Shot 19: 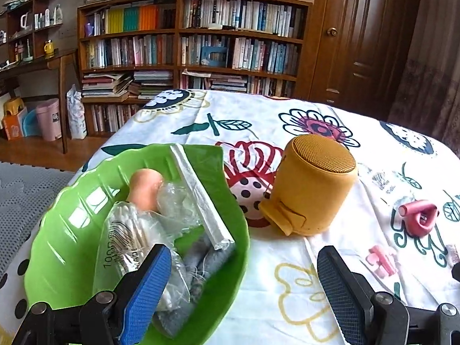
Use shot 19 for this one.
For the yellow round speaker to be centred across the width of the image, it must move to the left.
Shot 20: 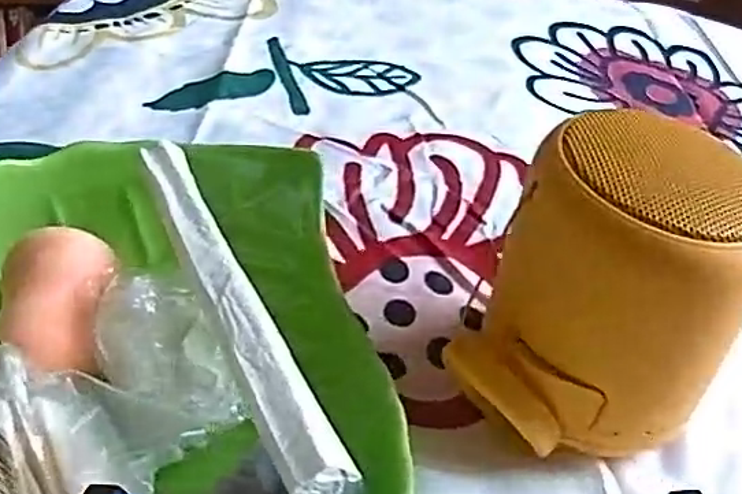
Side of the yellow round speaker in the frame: right.
